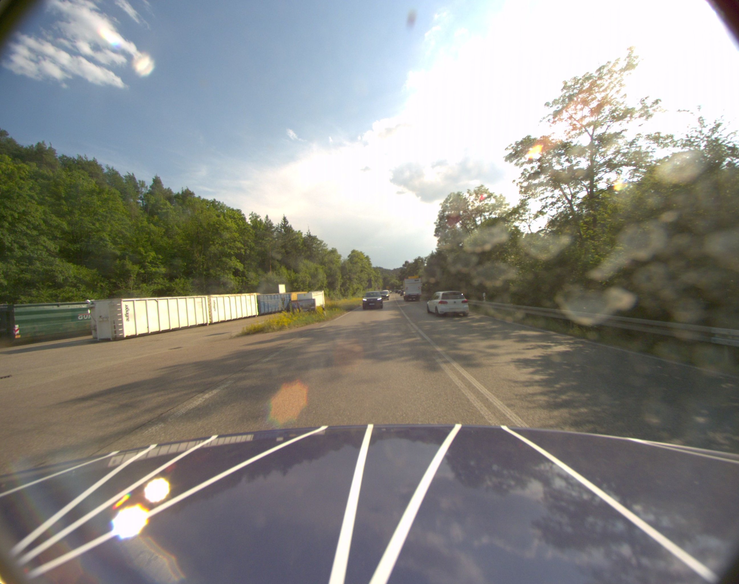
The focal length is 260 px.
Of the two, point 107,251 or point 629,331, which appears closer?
point 629,331

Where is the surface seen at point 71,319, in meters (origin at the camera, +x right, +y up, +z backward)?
(-21.03, -1.70, -18.22)

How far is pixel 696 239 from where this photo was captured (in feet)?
20.2

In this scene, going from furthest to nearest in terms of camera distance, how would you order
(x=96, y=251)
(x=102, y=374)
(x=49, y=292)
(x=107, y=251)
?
(x=107, y=251) > (x=96, y=251) > (x=49, y=292) > (x=102, y=374)

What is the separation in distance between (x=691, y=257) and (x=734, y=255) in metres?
0.60

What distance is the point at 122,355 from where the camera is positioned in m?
11.7

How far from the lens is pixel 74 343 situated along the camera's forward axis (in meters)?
17.1

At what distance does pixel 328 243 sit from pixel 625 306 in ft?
222

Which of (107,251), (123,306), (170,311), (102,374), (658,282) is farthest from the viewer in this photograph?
(107,251)

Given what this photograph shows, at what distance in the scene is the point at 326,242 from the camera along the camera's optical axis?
71121mm

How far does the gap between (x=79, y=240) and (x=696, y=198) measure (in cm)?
5233

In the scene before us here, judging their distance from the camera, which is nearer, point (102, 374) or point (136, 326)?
point (102, 374)

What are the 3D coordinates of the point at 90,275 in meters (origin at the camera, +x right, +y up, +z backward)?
(-32.17, 2.20, -29.78)

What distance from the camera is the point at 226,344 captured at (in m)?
11.6

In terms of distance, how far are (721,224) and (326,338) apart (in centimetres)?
1039

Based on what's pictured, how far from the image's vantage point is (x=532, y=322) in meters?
11.5

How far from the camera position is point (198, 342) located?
14.3 meters

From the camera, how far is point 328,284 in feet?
174

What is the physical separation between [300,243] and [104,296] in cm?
3790

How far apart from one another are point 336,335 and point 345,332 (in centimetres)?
69

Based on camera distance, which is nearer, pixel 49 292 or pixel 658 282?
pixel 658 282

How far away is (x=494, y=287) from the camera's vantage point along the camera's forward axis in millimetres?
19227

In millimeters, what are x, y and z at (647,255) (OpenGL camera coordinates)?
(7558, 1062, -7097)
